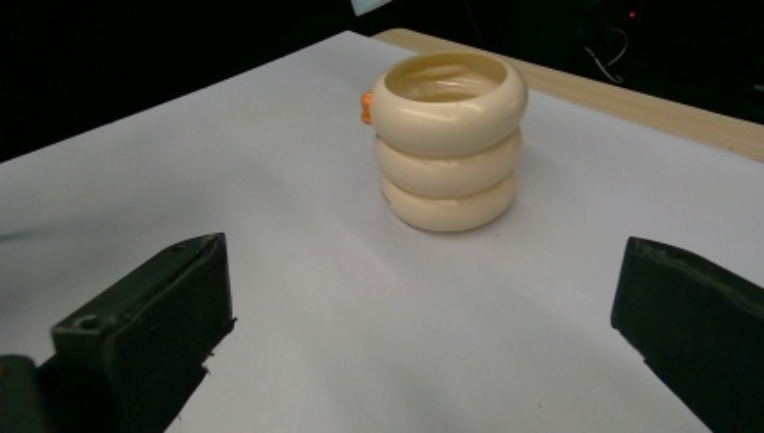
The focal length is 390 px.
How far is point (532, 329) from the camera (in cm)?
22.2
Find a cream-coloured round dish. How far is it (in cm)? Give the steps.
Pixel: (426, 105)
Edge pixels: (372, 103), (527, 103)
Span in pixels = 527 − 372 = 155 px
Real span ≈ 9.4 cm
Depth = focal length × real span ÷ span in pixels = 390 × 9.4 ÷ 155 = 23.7 cm
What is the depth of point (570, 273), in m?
0.245
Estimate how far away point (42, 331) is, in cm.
26.7
